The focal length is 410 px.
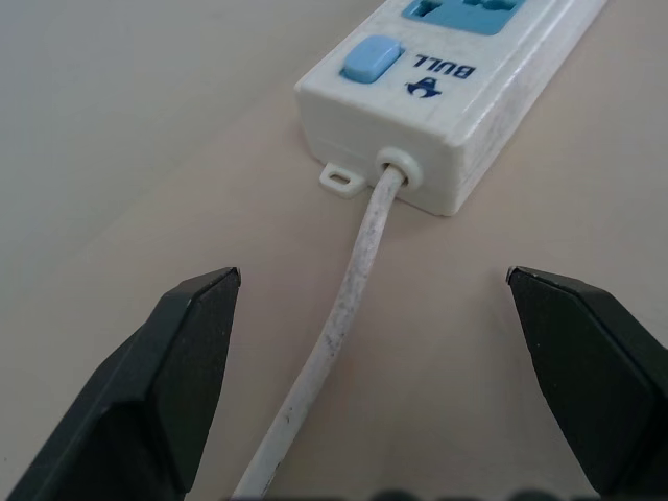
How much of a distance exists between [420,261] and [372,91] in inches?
1.93

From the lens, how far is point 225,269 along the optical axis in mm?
94

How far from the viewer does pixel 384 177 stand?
0.12 m

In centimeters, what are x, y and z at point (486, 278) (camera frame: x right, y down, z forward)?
(4.1, 0.7, 11.0)

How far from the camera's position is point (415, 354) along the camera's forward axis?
0.330ft

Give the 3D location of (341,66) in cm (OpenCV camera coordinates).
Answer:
(0.3, -5.5, 12.2)

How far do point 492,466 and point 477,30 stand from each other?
116 millimetres

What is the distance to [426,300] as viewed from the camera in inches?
4.27

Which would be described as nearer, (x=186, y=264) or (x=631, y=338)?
(x=631, y=338)

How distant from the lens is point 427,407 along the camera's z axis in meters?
0.09

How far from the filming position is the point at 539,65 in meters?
0.12

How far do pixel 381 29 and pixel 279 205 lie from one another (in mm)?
64

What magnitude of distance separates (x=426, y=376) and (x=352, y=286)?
0.093 feet

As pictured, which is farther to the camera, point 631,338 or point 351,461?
point 351,461

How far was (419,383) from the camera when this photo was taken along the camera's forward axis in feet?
0.32

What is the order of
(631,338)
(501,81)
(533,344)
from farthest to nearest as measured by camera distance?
1. (501,81)
2. (533,344)
3. (631,338)

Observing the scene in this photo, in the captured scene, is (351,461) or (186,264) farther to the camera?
(186,264)

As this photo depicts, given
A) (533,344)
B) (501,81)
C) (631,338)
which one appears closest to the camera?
(631,338)

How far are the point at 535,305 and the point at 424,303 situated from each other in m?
0.03

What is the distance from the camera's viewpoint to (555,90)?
0.14 m

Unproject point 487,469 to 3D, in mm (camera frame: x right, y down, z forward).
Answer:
(32, 45, 83)

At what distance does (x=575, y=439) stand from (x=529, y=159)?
88mm

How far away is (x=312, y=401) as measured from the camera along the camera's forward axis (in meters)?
0.09
